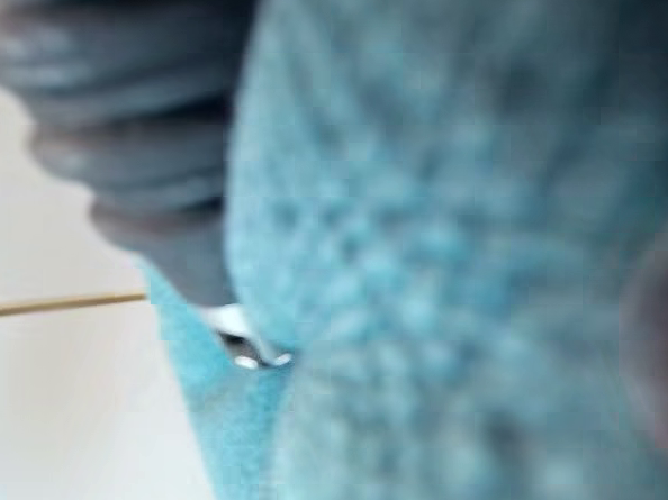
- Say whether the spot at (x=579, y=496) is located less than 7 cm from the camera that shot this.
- Yes.
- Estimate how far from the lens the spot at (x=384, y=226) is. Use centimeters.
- Around 4.8 cm.
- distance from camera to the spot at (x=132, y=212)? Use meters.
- Around 0.065 m.
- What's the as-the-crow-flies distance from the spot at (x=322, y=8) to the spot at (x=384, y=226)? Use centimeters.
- Around 2.7 cm.
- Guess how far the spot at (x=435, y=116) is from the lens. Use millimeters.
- Around 50 mm.
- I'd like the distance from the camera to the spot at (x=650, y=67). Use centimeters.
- Around 4.1 cm.
